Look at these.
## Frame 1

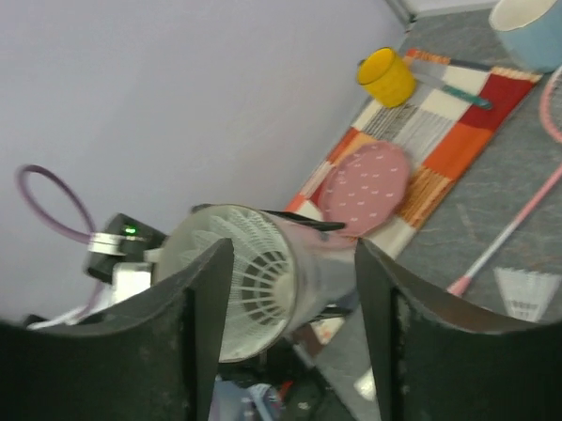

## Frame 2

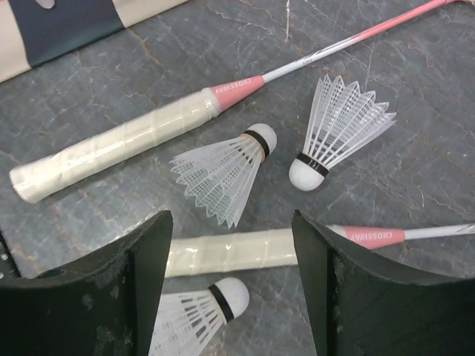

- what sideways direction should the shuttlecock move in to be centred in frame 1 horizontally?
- Left
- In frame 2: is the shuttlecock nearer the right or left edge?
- Right
